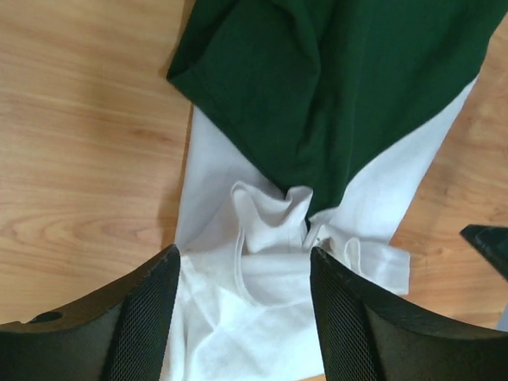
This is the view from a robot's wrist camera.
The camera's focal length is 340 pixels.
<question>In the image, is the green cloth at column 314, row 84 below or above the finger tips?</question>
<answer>above</answer>
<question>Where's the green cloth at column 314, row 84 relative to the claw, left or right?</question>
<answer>right</answer>
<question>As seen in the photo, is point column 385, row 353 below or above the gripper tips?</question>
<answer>below</answer>
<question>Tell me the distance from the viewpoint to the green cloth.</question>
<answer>22 cm</answer>
